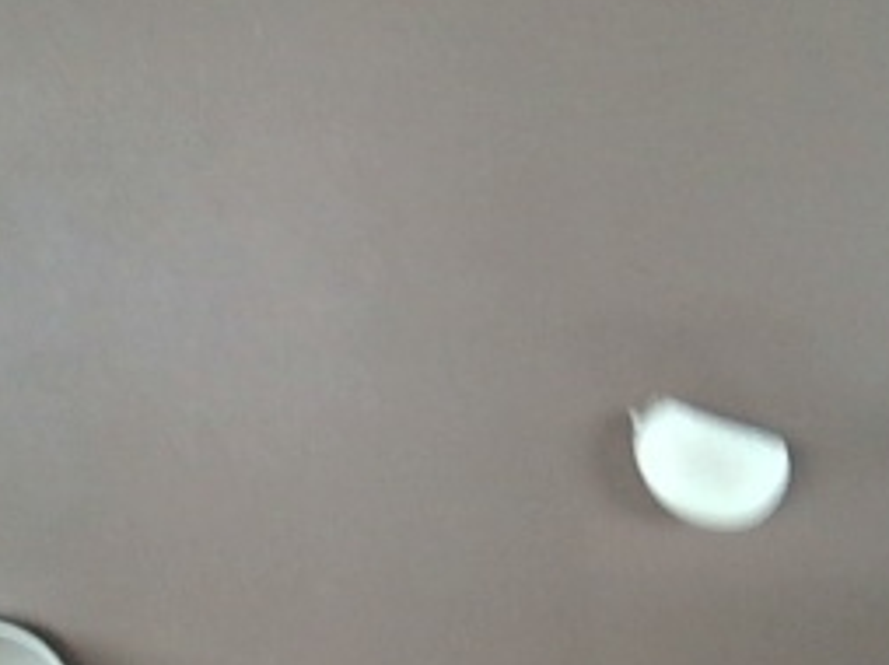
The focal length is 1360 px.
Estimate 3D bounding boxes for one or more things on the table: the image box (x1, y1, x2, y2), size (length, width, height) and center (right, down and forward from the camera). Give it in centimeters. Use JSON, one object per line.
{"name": "white plastic piece", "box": [630, 396, 791, 532], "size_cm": [6.8, 4.8, 2.3], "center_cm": [11.3, 5.9, 58.9]}

